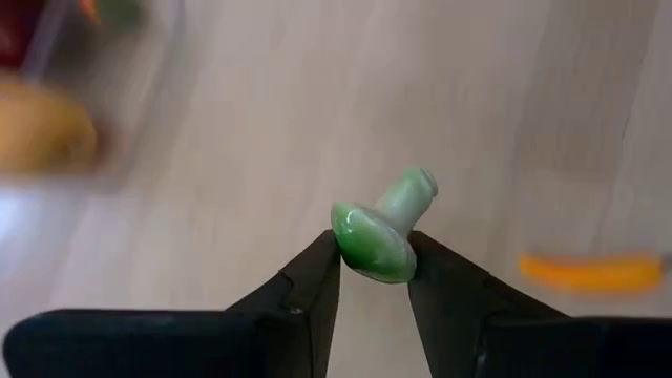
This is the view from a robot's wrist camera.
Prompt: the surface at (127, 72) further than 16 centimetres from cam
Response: yes

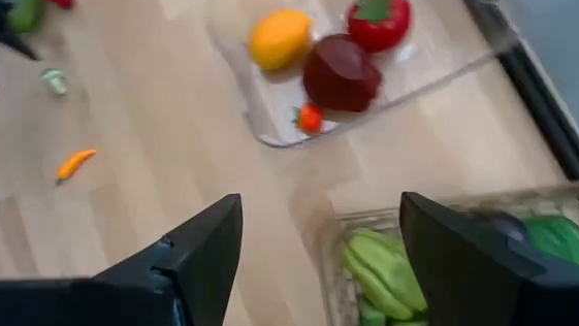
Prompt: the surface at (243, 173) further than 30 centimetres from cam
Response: yes

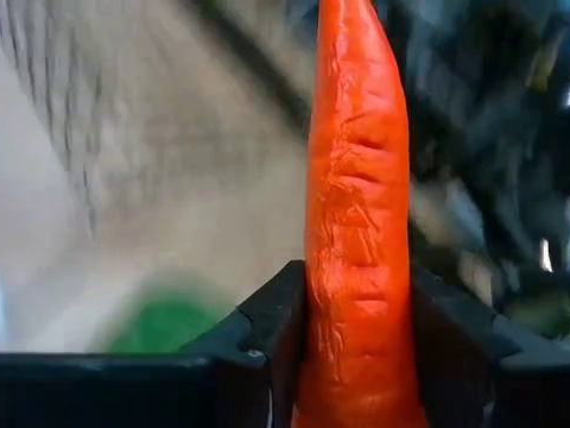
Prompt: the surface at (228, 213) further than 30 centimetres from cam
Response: yes

